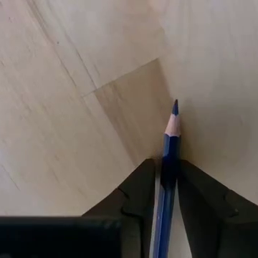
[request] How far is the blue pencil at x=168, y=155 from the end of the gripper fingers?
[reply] 0.015 metres
